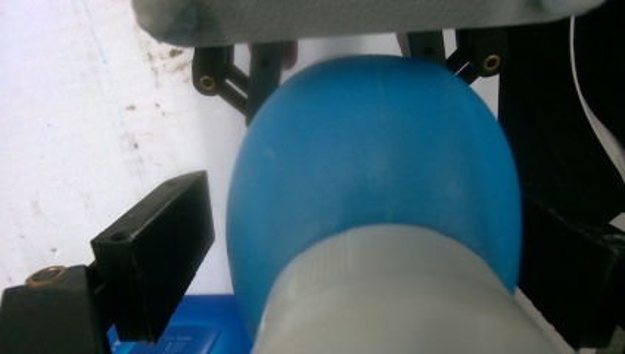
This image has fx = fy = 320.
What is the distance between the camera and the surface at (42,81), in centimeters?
26.2 cm
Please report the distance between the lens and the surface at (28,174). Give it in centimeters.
29.0 cm
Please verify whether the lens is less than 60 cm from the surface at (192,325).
yes
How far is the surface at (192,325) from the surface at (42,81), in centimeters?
23.8 cm
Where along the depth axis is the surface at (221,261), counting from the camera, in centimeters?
29.9 cm
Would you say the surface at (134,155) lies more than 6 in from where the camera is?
yes
